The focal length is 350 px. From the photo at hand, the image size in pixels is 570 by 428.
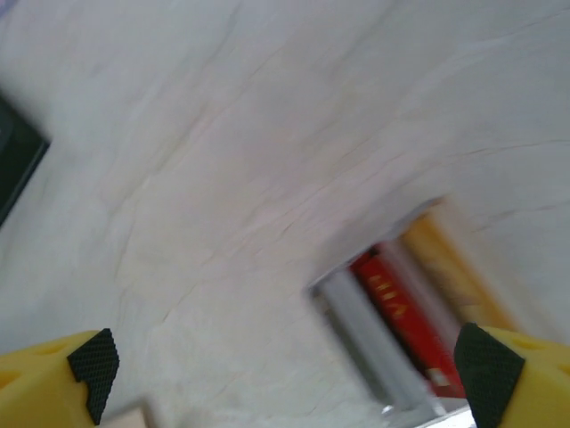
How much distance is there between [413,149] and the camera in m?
0.261

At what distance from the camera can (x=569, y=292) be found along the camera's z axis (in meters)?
0.219

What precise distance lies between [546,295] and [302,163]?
0.192 m

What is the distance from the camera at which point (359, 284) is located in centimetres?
21.2

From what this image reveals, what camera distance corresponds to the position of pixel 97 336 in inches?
3.38

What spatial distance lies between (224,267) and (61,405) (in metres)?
0.233

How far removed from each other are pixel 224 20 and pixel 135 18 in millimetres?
115

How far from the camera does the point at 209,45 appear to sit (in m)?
0.339

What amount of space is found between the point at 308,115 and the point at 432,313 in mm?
181

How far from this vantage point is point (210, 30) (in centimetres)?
34.1

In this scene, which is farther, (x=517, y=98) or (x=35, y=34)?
(x=35, y=34)

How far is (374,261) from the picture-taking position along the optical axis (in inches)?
8.21

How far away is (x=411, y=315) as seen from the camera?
20.0 centimetres

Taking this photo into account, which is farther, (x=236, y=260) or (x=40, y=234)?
(x=40, y=234)

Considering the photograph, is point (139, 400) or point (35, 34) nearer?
point (139, 400)

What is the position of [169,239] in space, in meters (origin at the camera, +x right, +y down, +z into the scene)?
(-0.104, 0.023, 0.329)

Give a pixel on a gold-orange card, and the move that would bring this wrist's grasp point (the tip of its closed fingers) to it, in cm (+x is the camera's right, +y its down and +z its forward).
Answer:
[450,272], offset (9.6, -0.2, 10.7)

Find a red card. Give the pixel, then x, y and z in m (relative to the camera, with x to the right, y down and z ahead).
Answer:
(403,324), at (0.071, 0.063, 0.202)

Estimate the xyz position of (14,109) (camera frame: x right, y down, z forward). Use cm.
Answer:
(-31.2, -12.4, 40.7)
